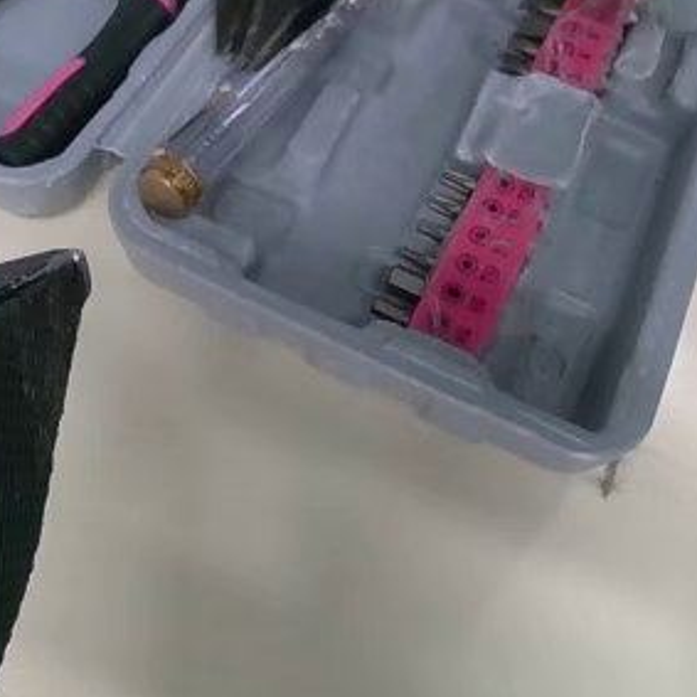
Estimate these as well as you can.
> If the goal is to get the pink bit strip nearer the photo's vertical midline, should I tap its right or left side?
right
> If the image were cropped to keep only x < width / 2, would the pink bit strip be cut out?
yes
